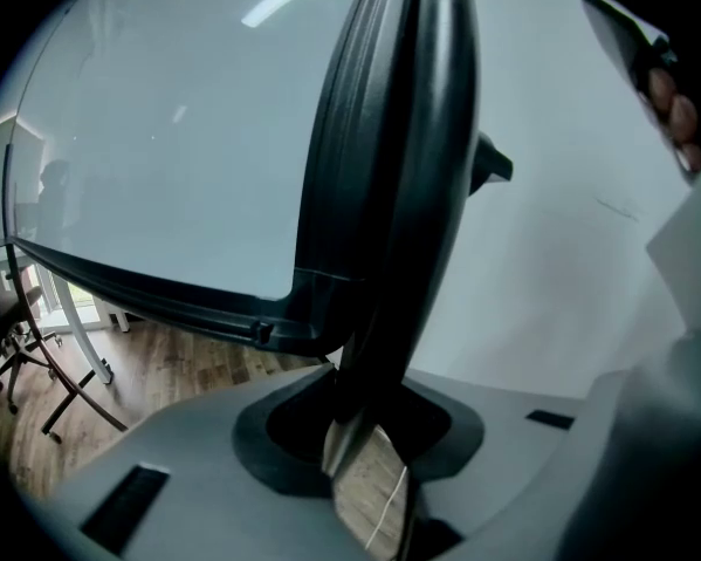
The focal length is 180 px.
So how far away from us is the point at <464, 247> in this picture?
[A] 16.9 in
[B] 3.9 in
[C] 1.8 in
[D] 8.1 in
[A]
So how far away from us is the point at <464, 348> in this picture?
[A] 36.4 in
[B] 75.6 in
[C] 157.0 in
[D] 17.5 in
[D]
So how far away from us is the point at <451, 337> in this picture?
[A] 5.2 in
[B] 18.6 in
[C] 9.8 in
[B]
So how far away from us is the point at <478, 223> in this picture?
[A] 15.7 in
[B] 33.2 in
[A]
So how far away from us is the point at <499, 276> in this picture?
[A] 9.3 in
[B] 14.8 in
[B]
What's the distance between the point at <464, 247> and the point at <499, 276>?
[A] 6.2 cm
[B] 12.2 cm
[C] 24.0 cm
[B]
